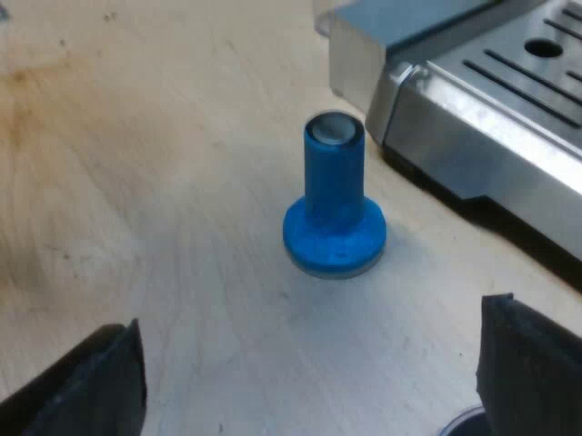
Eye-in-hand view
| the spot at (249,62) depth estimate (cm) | 39.2 |
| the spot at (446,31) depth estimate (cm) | 31.2 |
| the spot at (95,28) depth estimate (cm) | 42.8 |
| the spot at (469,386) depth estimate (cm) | 22.5 |
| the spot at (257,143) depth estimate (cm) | 33.2 |
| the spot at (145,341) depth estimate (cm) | 24.4 |
